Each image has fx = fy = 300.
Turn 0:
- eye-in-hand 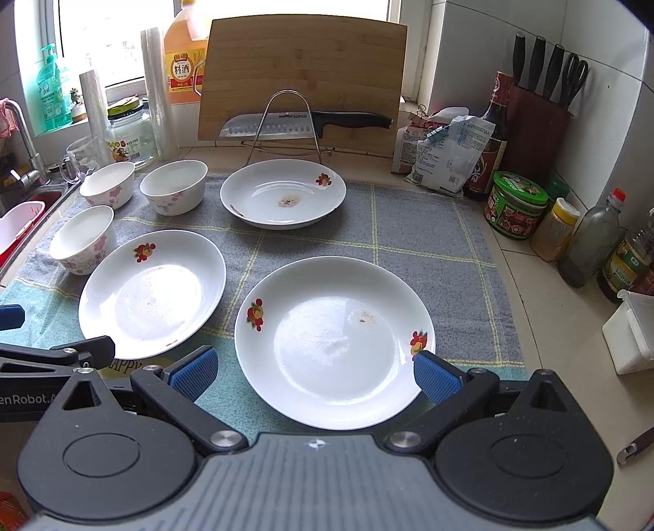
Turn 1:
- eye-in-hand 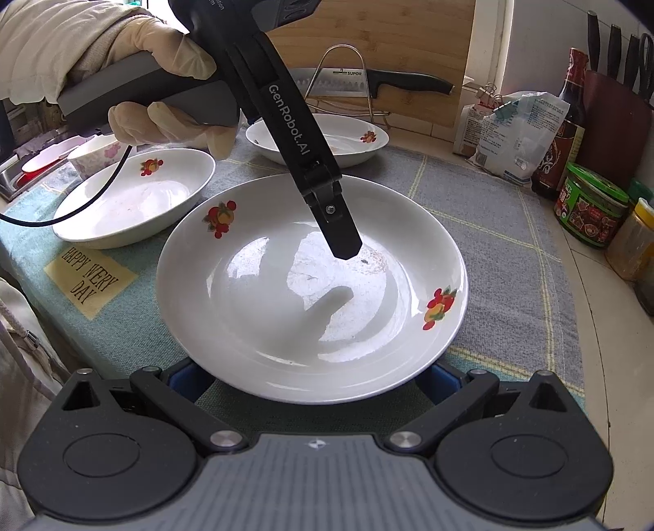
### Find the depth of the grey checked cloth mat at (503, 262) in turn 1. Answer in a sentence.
It's roughly 233 millimetres from the lens.

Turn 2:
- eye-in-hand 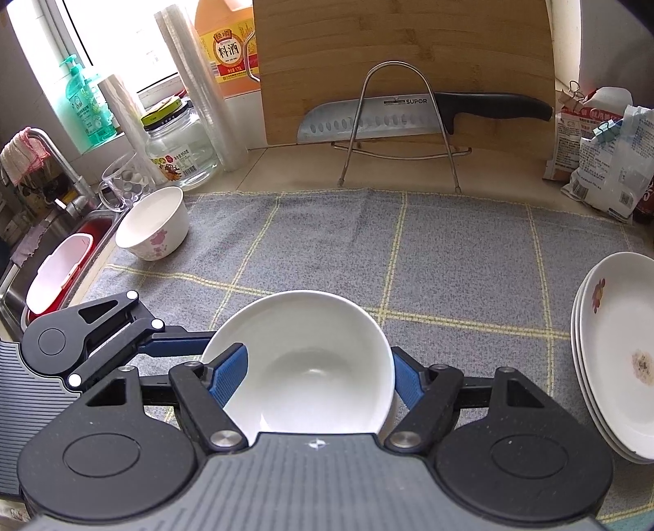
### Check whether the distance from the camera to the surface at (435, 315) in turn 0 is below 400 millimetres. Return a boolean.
true

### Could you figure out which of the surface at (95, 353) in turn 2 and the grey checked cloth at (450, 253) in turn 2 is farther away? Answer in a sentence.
That would be the grey checked cloth at (450, 253) in turn 2.

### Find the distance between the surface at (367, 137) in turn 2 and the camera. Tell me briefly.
Close to 321 millimetres.

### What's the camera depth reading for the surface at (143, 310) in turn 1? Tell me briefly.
Around 182 millimetres.

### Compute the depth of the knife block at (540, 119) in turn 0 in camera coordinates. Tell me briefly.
Estimated at 361 millimetres.

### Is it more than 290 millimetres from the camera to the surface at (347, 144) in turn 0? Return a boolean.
true

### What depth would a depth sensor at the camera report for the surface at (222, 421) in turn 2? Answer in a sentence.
The depth is 63 millimetres.

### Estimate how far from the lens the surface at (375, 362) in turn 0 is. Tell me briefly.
Roughly 275 millimetres.

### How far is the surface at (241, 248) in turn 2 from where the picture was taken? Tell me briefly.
341 millimetres from the camera.

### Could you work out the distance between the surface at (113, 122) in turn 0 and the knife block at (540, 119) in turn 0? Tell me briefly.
Around 809 millimetres, point to point.

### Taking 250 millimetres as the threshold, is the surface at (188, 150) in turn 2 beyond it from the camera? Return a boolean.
true

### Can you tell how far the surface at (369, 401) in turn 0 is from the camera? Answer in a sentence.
It's roughly 245 millimetres from the lens.

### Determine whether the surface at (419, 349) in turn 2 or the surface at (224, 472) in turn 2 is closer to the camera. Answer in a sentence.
It looks like the surface at (224, 472) in turn 2 is nearer.

